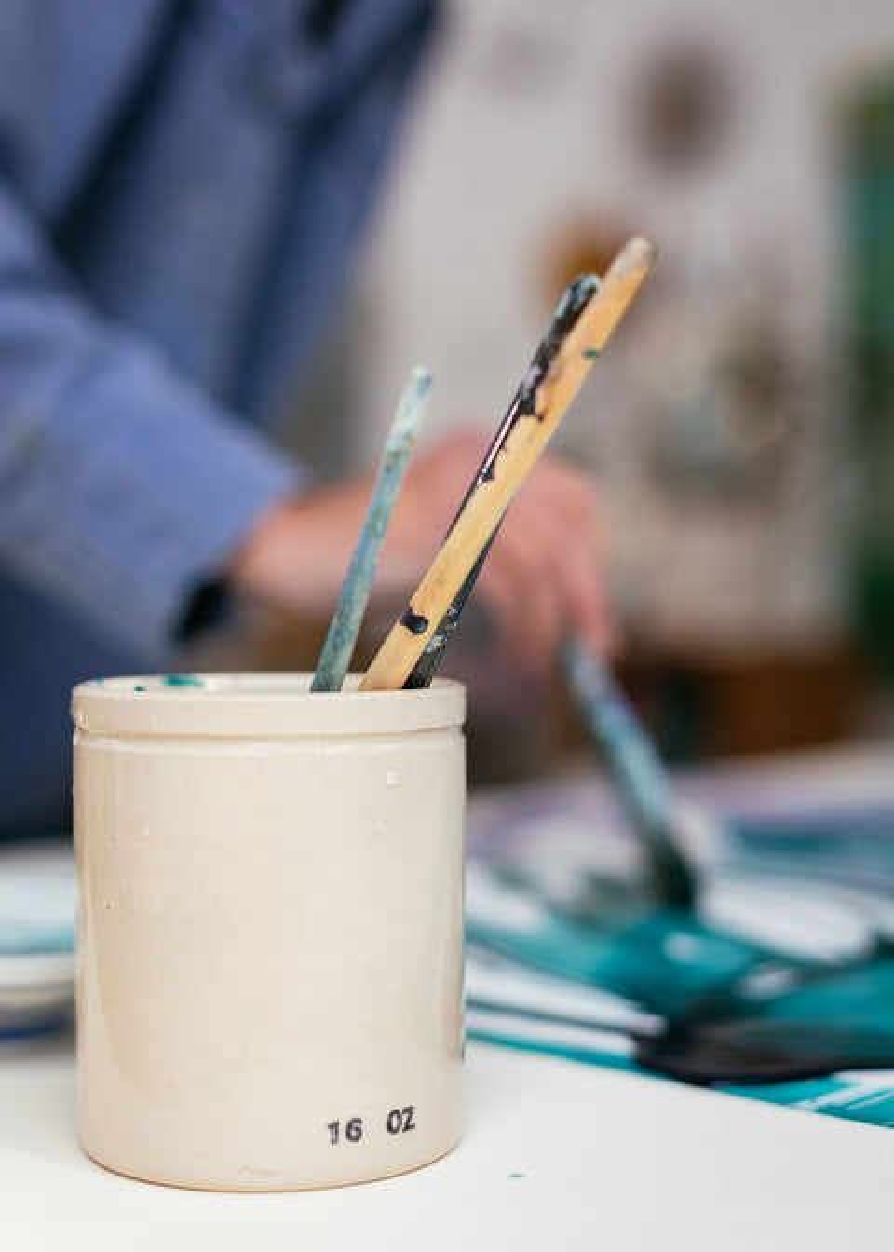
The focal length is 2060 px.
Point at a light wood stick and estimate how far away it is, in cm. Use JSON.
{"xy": [509, 470], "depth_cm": 46.1}
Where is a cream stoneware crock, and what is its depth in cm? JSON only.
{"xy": [267, 928], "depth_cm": 46.0}
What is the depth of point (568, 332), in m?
0.458
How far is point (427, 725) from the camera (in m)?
0.477
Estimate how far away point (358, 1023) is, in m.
0.466
